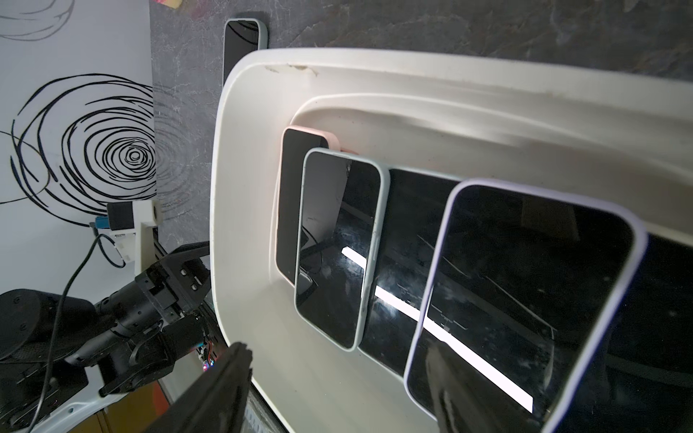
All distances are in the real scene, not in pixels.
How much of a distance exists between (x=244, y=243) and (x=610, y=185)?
0.292m

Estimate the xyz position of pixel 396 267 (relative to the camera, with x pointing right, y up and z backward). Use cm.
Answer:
(3.9, -3.3, -16.7)

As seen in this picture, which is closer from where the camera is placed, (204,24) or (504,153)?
(504,153)

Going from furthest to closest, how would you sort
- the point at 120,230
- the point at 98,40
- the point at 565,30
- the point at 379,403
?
the point at 98,40
the point at 120,230
the point at 379,403
the point at 565,30

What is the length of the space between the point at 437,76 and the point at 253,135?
17.5cm

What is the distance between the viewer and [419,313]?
16.1 cm

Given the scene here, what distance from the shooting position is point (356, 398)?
0.244 meters

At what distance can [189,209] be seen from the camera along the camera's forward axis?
0.462m

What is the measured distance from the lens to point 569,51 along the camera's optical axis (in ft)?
0.435

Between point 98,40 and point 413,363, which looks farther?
point 98,40

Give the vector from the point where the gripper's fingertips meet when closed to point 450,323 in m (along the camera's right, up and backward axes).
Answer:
(0.067, -0.011, -0.052)

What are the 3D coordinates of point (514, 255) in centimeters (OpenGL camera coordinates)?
(8.9, -1.9, -12.3)

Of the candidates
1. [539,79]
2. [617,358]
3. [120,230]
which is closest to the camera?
[539,79]

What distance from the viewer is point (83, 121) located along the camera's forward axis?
46.7 centimetres

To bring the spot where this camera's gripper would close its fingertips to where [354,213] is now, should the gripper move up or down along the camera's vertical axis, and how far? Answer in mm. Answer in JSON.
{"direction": "up", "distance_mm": 52}

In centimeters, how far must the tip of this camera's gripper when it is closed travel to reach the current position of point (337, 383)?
19.6

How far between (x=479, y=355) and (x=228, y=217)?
23.5cm

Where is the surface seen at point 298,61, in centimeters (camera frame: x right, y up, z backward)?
(-2.4, 8.6, -14.5)

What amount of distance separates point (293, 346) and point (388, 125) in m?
0.241

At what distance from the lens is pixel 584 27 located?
128mm

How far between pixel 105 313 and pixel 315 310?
0.256m

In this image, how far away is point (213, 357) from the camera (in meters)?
0.469

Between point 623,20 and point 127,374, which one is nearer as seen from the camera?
point 623,20

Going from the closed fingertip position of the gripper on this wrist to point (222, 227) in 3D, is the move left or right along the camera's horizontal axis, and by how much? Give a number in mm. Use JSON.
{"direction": "left", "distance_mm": 121}

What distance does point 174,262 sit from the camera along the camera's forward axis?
11.07 inches

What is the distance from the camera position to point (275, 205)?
274mm

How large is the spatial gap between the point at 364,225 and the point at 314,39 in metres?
0.178
